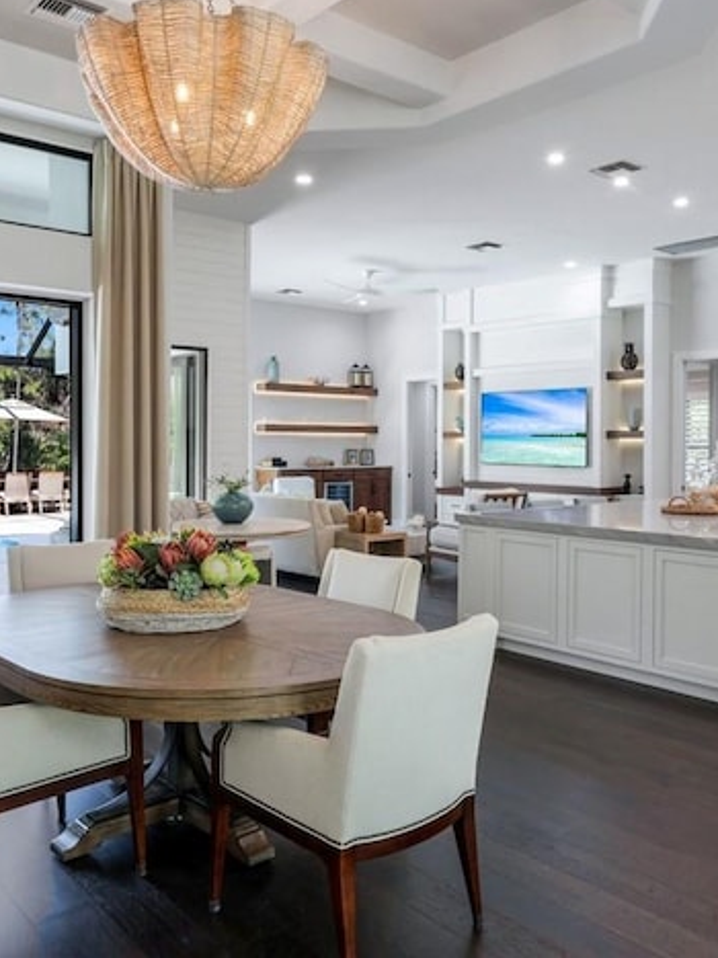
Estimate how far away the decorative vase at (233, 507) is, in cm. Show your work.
Endpoints: (212, 507), (253, 507)
Real span ≈ 26.0 cm
Apparent span = 253 − 212 = 41 px
Focal length ≈ 830 px
Distance from the camera = focal length × real span / apparent span = 830 × 26.0 / 41 = 526.3 cm
